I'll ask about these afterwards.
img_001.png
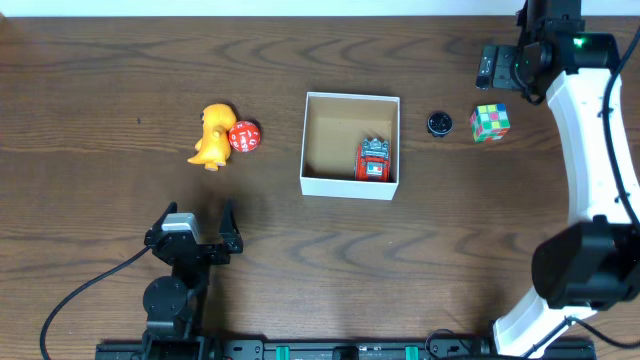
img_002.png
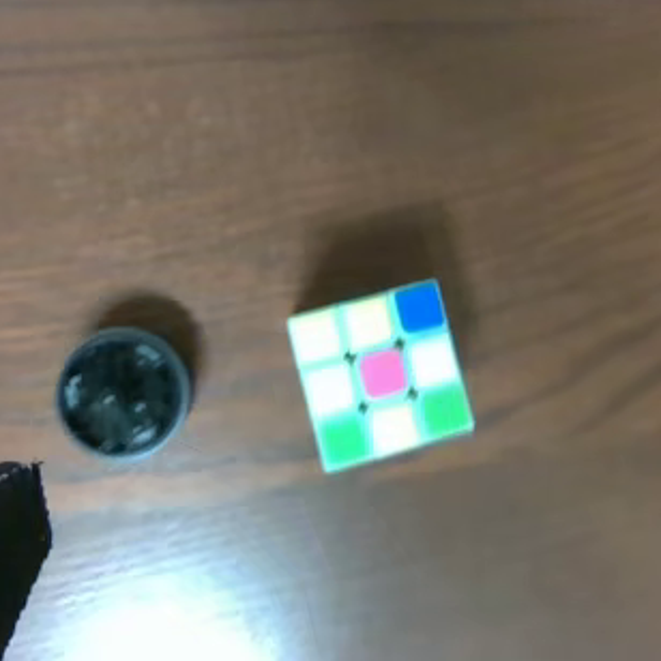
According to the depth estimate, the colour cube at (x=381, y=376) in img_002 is 24.8 cm from the camera.
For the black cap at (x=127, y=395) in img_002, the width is 5.1 cm.
